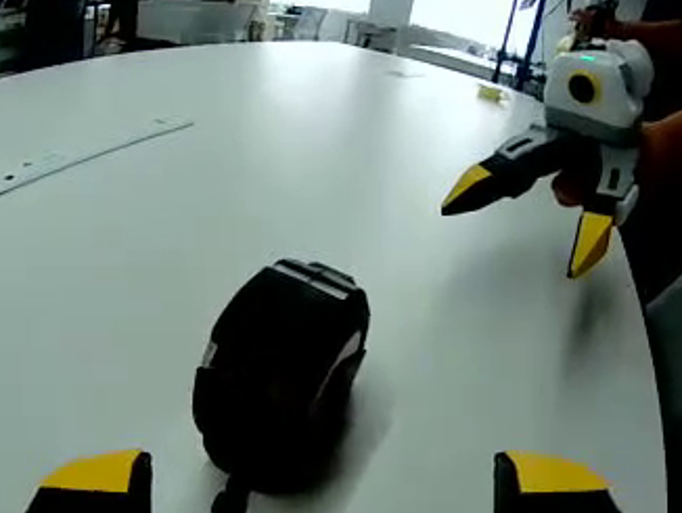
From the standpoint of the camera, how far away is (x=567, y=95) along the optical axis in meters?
0.288

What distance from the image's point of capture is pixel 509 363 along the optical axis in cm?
26.5

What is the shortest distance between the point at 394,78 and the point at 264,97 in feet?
1.960

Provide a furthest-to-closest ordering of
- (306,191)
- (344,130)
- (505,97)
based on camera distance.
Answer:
(505,97) > (344,130) > (306,191)

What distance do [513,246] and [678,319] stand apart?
0.183 meters

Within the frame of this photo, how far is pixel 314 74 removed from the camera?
1.010 m

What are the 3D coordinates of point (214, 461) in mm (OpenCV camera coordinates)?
(-54, 88, 169)

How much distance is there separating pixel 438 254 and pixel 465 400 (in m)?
0.158

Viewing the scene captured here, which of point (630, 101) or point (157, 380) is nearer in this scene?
point (157, 380)

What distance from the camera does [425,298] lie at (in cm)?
30.9

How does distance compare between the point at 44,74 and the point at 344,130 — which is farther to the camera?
the point at 44,74

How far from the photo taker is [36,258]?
260 millimetres

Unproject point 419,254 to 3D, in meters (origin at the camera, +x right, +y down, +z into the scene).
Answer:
(0.065, -0.002, 0.361)

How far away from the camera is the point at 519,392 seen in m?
0.243

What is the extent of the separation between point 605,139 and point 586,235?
9.3 centimetres

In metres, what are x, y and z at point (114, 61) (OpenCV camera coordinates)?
(-0.551, -0.472, 0.891)

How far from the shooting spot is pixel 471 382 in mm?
246

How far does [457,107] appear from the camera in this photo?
980 mm

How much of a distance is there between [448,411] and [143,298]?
7.61 inches

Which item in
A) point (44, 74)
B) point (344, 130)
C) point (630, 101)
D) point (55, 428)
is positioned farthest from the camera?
point (44, 74)

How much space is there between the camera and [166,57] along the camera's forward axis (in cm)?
98.0

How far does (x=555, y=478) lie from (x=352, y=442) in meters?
0.124
